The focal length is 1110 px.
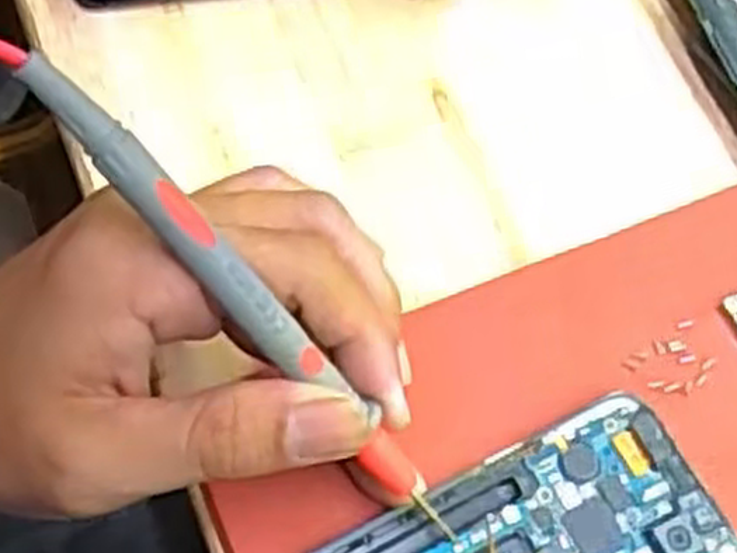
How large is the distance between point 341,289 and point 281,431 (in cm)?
3.4

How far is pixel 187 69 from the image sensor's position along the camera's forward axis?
365 millimetres

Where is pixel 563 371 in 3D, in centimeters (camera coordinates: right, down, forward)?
(5.2, 2.5, 29.8)

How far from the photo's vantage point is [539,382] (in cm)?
29.5

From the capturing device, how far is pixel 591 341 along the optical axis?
304 mm

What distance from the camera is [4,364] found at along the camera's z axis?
0.792 feet

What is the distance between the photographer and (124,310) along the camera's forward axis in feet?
0.771

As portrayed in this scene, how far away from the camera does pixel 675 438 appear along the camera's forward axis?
0.292 metres

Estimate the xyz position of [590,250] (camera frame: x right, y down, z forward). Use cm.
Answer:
(6.3, -0.7, 31.7)

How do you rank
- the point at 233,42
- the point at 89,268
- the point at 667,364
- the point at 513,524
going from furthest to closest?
the point at 233,42 > the point at 667,364 > the point at 513,524 > the point at 89,268

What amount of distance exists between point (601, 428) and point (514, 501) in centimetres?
3.0

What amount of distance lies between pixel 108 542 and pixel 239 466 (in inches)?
8.23

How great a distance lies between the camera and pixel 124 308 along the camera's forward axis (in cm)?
23.5

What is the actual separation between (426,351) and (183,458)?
8.3 centimetres

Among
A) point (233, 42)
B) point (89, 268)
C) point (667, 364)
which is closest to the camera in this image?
point (89, 268)

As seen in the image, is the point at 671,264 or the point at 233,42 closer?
the point at 671,264

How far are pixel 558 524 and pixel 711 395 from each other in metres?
0.059

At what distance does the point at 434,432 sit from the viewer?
285 mm

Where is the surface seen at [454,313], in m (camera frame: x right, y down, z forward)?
(0.023, 0.010, 0.304)

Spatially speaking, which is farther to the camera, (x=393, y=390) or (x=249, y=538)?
(x=249, y=538)

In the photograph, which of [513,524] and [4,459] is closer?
[4,459]

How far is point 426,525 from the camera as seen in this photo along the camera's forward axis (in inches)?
10.82

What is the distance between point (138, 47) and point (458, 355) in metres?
0.151
